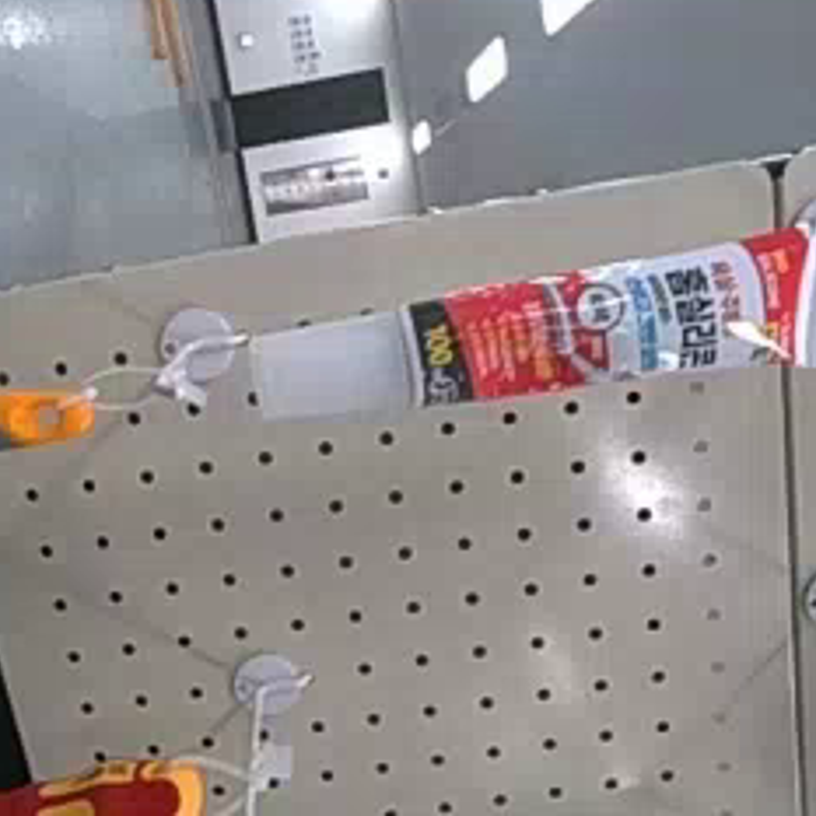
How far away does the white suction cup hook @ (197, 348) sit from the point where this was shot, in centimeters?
34.6
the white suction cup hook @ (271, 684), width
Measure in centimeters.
3.4
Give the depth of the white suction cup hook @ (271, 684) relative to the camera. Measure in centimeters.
37.9
